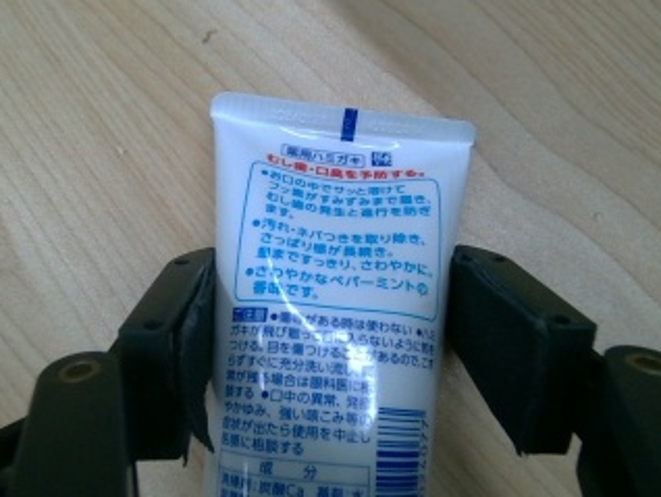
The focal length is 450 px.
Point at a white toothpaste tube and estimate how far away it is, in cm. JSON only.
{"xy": [339, 179], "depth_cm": 8.7}
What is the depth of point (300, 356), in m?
0.08
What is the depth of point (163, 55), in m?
0.12
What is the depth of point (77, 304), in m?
0.11
